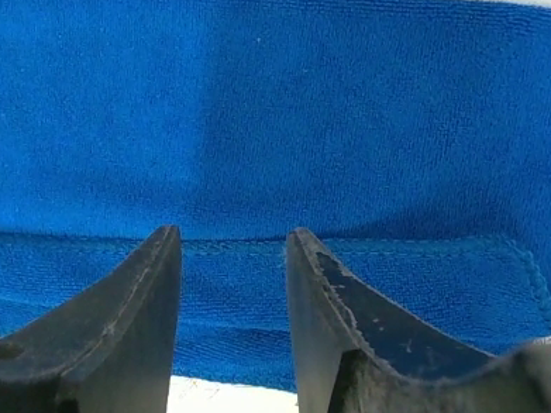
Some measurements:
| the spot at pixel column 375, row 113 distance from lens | 8in. |
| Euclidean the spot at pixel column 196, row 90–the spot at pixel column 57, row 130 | 2in. |
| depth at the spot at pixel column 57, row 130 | 9in. |
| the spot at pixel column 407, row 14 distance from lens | 8in. |
